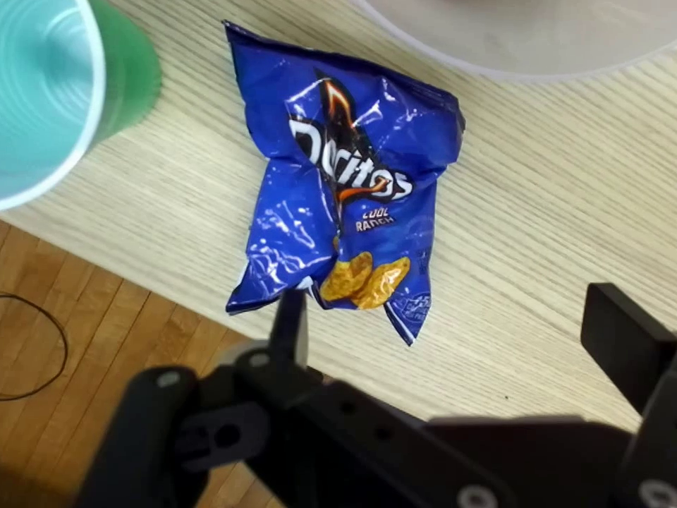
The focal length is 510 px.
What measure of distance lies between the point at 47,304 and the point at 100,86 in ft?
3.522

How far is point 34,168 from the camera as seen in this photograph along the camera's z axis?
19.3cm

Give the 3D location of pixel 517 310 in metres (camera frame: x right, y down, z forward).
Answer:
(0.109, 0.034, 0.309)

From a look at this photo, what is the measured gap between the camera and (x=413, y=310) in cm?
26.4

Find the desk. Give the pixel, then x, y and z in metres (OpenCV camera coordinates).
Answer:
(527,232), at (0.109, -0.012, 0.294)

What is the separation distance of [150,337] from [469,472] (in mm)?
1123

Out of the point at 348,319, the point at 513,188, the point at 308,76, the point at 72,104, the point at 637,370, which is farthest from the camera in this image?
the point at 348,319

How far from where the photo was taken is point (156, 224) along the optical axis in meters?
0.286

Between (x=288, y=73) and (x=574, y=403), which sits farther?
(x=574, y=403)

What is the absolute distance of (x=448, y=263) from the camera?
0.299 m

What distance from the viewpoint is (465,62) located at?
7.14 inches

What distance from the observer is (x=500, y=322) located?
0.311 metres

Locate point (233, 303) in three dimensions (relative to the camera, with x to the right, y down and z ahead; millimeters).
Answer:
(-51, 24, 252)

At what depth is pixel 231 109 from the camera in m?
0.268

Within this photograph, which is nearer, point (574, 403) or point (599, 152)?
point (599, 152)

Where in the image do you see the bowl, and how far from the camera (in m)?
(542, 39), 0.227 m

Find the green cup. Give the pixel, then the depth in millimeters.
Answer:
[20, 105], 231 millimeters

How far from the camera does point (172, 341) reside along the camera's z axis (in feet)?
3.639

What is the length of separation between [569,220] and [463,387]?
0.121 m

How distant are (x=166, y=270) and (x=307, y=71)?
144 millimetres
